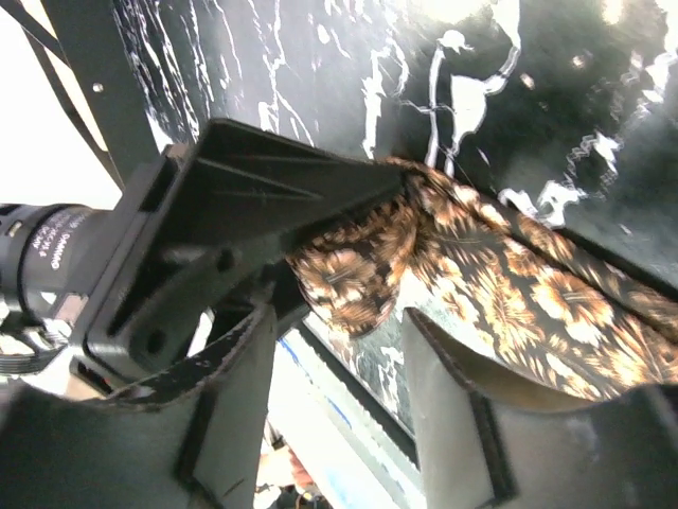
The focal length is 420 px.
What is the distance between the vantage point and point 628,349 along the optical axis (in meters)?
0.122

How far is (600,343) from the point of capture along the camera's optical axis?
0.128m

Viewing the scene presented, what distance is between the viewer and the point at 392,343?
0.266 meters

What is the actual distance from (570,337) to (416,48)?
11.1 cm

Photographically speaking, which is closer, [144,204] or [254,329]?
[254,329]

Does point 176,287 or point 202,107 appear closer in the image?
point 176,287

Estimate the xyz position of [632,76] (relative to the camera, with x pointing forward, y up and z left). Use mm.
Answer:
(97, 43, -68)

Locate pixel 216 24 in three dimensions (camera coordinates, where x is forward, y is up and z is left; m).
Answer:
(0.257, 0.146, 0.079)

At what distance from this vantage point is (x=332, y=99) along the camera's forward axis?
197 mm

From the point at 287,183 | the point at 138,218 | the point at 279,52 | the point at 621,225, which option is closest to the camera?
the point at 621,225

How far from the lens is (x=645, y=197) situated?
0.107 metres

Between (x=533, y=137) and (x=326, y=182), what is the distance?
0.241 ft

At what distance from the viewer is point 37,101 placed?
0.675m

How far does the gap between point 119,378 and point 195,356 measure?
3.5 cm

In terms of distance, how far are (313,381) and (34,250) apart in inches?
13.99

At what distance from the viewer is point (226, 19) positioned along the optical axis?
244 mm

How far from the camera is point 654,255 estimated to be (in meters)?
0.112
